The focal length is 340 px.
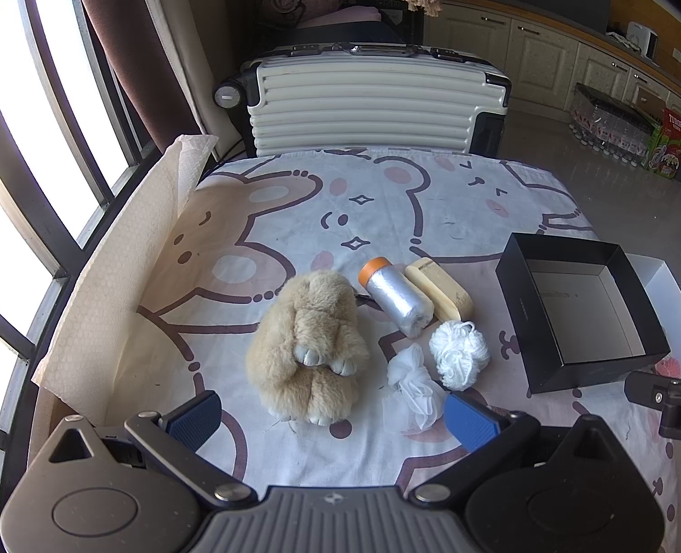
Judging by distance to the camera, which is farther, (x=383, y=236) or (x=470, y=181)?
(x=470, y=181)

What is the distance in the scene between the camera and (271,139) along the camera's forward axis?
61.6cm

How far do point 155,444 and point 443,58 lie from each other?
0.713 metres

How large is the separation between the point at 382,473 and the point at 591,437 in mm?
247

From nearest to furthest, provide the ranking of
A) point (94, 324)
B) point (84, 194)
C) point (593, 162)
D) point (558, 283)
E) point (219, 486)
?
point (219, 486)
point (94, 324)
point (558, 283)
point (84, 194)
point (593, 162)

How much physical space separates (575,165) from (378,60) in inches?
38.15

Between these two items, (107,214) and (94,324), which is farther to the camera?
(107,214)

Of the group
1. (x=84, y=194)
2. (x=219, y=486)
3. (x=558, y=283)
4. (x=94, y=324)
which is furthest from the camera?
(x=84, y=194)

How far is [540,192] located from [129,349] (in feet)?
2.406

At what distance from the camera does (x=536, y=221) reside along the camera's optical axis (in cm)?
49.8

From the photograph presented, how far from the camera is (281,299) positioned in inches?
12.70

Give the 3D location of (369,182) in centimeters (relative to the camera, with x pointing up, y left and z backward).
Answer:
(16.0, -4.9, -55.8)

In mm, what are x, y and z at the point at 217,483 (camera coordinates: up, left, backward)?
(-43, 26, -58)

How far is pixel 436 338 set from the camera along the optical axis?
1.088ft

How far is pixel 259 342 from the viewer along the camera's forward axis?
0.289 metres

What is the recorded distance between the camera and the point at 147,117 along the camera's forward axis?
492mm

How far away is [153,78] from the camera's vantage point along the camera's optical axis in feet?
1.439

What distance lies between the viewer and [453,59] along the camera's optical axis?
541 millimetres

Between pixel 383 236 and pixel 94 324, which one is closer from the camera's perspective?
pixel 94 324

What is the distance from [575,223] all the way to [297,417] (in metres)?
0.565

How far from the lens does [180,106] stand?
50.8 centimetres

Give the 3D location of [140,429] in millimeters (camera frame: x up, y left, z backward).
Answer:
(-40, 55, -74)

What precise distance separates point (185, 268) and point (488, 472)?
0.477 m
